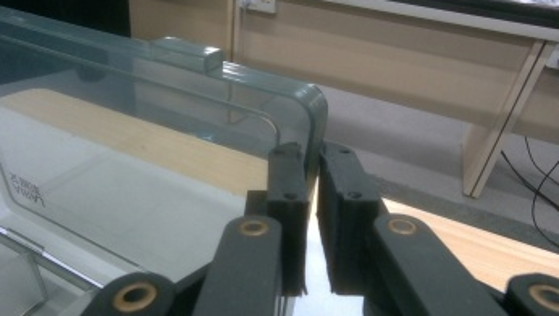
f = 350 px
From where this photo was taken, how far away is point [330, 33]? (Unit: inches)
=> 57.6
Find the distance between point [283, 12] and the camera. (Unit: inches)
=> 58.9
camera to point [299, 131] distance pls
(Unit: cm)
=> 10.9
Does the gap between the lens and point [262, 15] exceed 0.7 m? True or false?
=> True.
